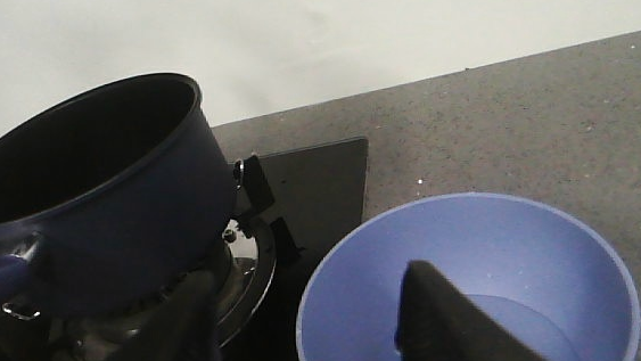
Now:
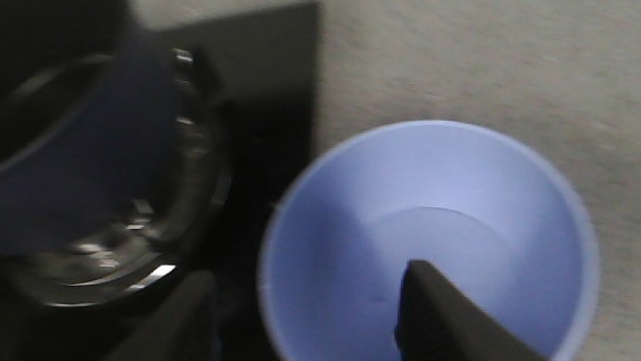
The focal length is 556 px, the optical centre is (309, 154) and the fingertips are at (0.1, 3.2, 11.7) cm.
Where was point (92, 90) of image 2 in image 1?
[162, 147]
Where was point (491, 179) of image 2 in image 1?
[530, 251]
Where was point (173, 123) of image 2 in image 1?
[226, 222]
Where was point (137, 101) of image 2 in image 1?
[197, 175]
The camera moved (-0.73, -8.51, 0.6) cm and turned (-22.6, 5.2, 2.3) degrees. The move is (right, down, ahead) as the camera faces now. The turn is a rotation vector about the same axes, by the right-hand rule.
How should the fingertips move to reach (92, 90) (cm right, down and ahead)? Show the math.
In image 1: (162, 147)
Lens distortion: small
With the camera's turn undone = (162, 147) rotated by (22.6, -5.2, -2.3) degrees = (85, -82)
Disparity in y = -82 − 90 = -172 px
Pixels from centre = -82 − 154 = -236 px
Depth = (focal length × move down − pixels from centre × move ahead) / disparity = (556 × (-8.51) − (-236) × 0.6) / (-172) = (-4731.56 − (-141.6)) / (-172) = -4589.96 / (-172) = 26.7 cm
Right of the camera = (x − centre x) × depth / focal length = (92 − 309) × 26.7 / 556 = -10.4 cm
Down from the camera = (y − centre y) × depth / focal length = (90 − 154) × 26.7 / 556 = -3.1 cm
Offset = (right, down, depth) − fingertips = (-10.4, -3.1, 26.7) − (0.1, 3.2, 11.7) = (-10.5, -6.3, 15.0) cm
Between the fingers? no
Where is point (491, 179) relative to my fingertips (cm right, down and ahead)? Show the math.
In image 1: (530, 251)
Lens distortion: small
With the camera's turn undone = (530, 251) rotated by (22.6, -5.2, -2.3) degrees = (475, 21)
Disparity in y = 21 − 179 = -158 px
Pixels from centre = 21 − 154 = -133 px
Depth = (focal length × move down − pixels from centre × move ahead) / disparity = (556 × (-8.51) − (-133) × 0.6) / (-158) = (-4731.56 − (-79.8)) / (-158) = -4651.76 / (-158) = 29.4 cm
Right of the camera = (x − centre x) × depth / focal length = (491 − 309) × 29.4 / 556 = 9.6 cm
Down from the camera = (y − centre y) × depth / focal length = (179 − 154) × 29.4 / 556 = 1.3 cm
Offset = (right, down, depth) − fingertips = (9.6, 1.3, 29.4) − (0.1, 3.2, 11.7) = (9.5, -1.9, 17.7) cm
Between the fingers? no
